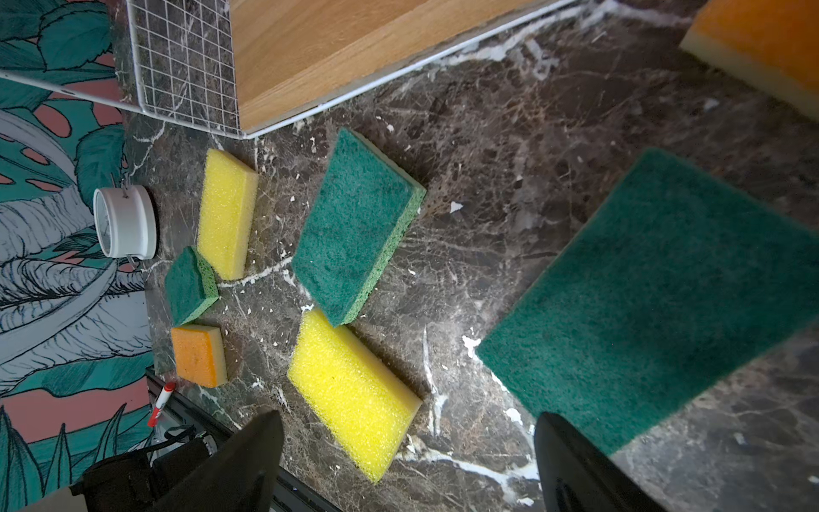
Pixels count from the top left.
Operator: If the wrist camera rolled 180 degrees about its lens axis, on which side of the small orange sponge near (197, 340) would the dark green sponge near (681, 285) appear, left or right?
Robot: left
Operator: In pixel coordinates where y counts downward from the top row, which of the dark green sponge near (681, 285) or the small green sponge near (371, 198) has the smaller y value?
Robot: the small green sponge
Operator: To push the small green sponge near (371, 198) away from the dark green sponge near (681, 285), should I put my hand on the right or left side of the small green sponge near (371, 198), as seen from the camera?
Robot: right
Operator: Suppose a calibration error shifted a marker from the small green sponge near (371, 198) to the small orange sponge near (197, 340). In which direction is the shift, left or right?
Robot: left
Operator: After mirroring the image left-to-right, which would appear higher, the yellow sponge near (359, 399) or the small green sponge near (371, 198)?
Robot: the small green sponge
